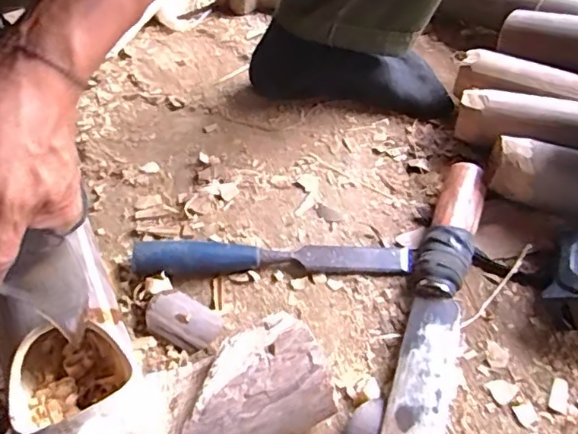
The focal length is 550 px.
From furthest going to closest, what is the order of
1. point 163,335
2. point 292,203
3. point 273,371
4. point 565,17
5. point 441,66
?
point 441,66
point 565,17
point 292,203
point 163,335
point 273,371

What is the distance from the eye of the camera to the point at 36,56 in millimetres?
253

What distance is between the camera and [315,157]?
55.2cm

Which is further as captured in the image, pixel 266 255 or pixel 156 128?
pixel 156 128

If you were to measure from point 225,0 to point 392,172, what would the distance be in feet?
1.269

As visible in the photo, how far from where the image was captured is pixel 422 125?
0.587 metres

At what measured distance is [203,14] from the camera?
0.749m

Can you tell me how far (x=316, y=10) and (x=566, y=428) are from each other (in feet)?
1.322

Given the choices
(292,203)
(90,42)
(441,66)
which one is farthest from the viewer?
(441,66)

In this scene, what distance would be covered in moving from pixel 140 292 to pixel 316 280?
13.9cm

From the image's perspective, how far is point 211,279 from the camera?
455 mm

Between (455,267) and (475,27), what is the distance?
425 millimetres

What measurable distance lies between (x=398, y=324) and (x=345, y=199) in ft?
0.426

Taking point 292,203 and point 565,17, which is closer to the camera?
point 292,203

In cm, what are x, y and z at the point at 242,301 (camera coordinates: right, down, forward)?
(-3.7, 6.4, 44.7)

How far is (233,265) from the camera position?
45.9 cm

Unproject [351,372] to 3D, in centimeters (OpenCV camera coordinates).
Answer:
(4.4, 10.7, 40.8)

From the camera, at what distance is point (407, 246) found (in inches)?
18.83

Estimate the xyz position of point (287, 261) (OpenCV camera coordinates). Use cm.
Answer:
(-0.2, 3.4, 46.3)

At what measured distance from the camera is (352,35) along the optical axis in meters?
0.538

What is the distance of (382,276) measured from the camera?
45.8 centimetres

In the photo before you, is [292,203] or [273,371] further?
[292,203]

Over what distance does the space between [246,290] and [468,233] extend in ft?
0.607
